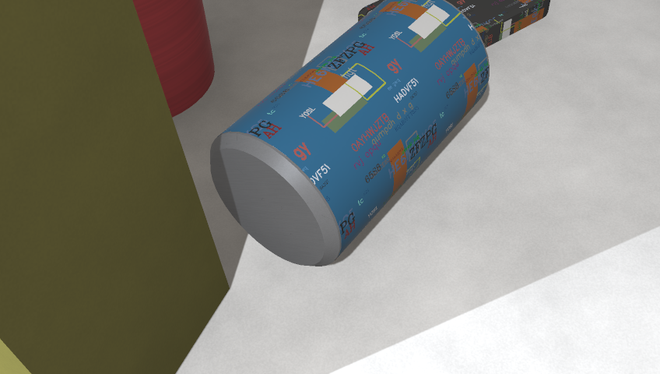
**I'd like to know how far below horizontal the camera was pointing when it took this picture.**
47°.

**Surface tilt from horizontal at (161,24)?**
89°.

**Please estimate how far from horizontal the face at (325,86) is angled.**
3°.

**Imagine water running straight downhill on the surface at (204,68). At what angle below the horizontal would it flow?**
86°.

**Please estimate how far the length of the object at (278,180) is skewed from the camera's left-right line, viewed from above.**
52°.

